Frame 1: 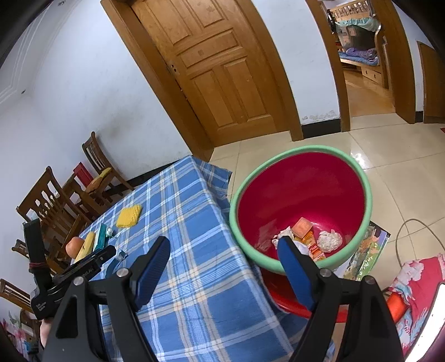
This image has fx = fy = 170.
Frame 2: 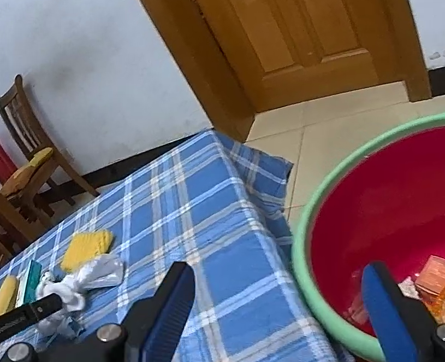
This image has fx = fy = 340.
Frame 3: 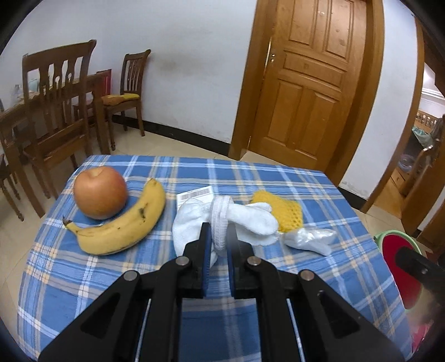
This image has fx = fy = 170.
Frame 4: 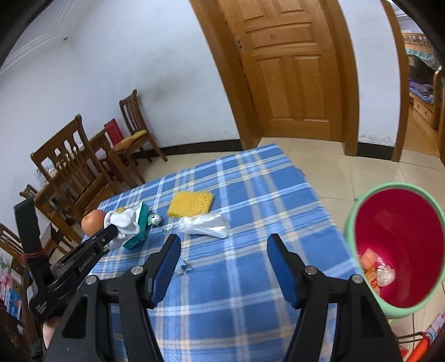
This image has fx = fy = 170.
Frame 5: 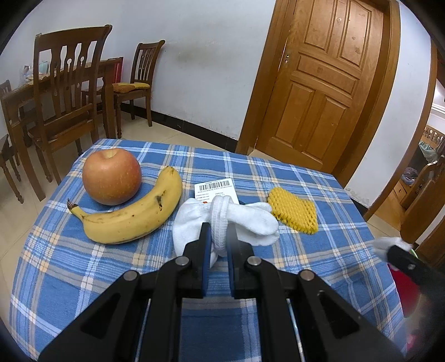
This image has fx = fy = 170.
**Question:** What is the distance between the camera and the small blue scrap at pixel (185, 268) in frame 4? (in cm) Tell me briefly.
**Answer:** Roughly 21.3 centimeters.

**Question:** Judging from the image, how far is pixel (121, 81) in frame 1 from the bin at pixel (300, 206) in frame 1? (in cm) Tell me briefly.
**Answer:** It comes to 162.2 centimeters.

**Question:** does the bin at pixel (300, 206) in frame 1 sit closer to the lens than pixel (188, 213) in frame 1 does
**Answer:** No.

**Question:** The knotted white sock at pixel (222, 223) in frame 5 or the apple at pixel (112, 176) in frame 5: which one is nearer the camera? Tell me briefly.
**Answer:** Should be the knotted white sock.

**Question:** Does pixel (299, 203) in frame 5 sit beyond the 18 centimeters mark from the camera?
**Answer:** Yes.

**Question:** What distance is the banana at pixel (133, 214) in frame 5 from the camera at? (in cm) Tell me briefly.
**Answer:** Depth: 14.2 centimeters.

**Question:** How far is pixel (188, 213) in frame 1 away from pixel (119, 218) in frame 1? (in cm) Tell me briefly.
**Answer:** Around 22.5 centimeters.

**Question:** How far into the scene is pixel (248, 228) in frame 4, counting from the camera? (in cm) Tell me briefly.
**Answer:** It's 23.9 centimeters away.

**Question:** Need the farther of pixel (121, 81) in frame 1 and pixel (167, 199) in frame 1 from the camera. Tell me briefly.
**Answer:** Looks like pixel (121, 81) in frame 1.

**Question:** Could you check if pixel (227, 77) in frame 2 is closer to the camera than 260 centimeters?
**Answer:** Yes.

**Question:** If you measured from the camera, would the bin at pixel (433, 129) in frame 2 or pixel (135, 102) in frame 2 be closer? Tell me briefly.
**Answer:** Pretty sure it's the bin at pixel (433, 129) in frame 2.

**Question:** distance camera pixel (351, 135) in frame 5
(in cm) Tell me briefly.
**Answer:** 107.6 centimeters, roughly.

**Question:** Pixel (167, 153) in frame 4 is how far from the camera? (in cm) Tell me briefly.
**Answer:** About 199.1 centimeters from the camera.

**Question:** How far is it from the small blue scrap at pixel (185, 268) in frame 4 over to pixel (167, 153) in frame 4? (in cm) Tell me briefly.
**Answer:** Looks like 198.3 centimeters.

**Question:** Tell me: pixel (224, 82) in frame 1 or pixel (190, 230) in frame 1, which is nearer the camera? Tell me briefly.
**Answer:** Pixel (190, 230) in frame 1.

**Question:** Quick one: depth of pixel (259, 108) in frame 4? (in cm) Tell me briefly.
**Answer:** The depth is 137.9 centimeters.

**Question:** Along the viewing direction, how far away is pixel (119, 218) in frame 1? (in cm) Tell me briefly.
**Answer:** 38.6 centimeters.

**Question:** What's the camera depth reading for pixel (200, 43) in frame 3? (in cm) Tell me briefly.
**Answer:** Depth: 103.0 centimeters.

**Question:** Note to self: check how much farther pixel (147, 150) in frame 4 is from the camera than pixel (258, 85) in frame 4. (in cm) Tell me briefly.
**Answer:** Roughly 79.4 centimeters farther from the camera.

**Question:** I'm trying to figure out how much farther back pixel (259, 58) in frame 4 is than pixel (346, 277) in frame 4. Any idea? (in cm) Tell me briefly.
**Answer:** It's 89.3 centimeters farther away.

